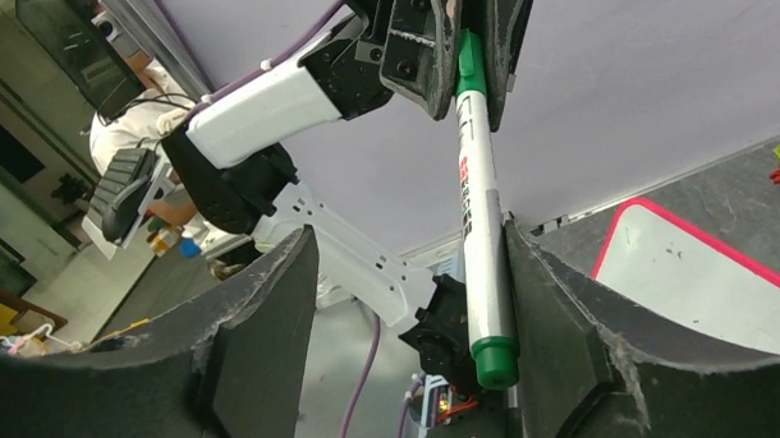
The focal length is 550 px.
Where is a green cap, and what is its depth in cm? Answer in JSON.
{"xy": [495, 351], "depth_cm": 11.6}
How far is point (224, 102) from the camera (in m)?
0.47
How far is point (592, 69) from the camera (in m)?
0.76
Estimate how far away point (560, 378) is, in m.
0.09
